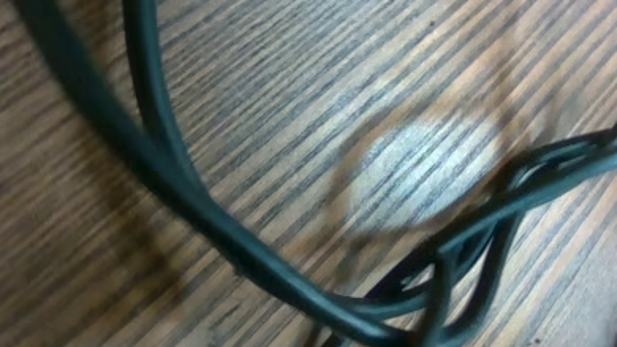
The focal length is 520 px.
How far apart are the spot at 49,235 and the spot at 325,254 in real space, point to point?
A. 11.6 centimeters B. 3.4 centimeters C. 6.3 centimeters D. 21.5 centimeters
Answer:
C.
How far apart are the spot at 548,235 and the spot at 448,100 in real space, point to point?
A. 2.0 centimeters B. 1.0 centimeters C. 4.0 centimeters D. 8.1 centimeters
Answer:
D.
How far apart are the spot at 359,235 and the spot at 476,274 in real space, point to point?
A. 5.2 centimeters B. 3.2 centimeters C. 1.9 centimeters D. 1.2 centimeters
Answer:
A.
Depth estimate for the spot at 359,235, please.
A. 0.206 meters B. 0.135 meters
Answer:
B.
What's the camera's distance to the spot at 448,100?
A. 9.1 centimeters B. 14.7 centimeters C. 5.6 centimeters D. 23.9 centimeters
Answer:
B.
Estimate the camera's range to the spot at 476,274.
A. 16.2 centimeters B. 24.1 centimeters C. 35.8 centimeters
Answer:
A.
